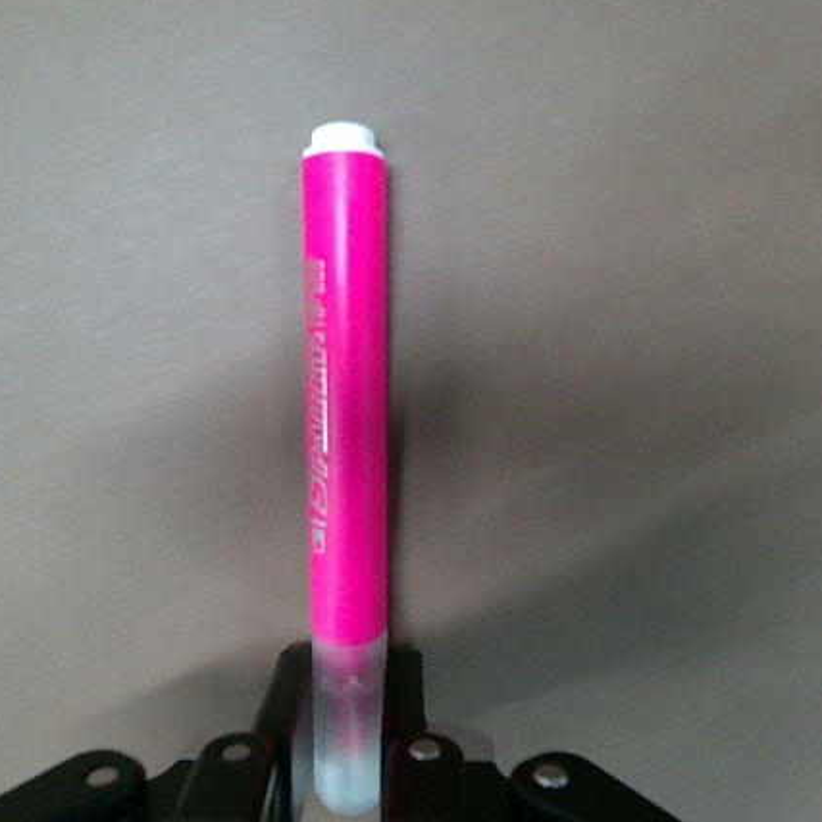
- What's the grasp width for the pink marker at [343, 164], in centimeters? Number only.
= 1.4
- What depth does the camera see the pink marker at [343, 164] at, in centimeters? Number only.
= 12.6
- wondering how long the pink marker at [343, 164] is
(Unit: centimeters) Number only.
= 12.7
